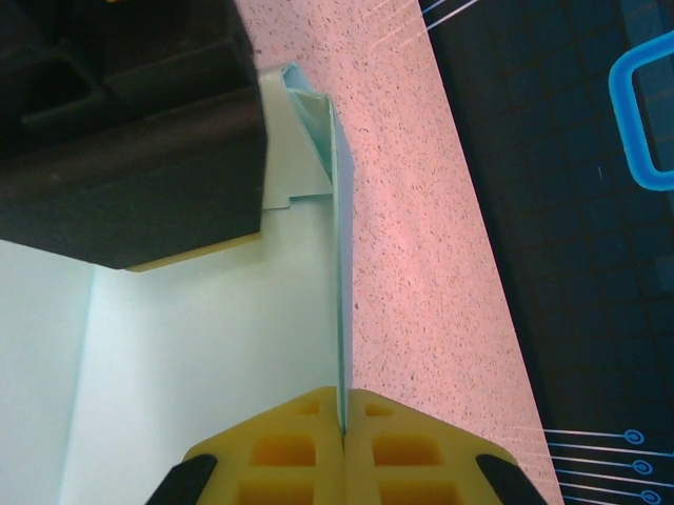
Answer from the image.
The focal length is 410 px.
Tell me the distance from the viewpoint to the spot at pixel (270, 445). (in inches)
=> Roughly 2.8 in
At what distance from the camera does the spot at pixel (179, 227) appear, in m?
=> Roughly 0.090 m
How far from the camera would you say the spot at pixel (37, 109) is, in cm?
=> Roughly 6.1 cm
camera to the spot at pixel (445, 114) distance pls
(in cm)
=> Roughly 44.2 cm
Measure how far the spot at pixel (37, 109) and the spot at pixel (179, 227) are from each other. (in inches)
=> Roughly 1.4 in
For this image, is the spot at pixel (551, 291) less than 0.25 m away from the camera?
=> No
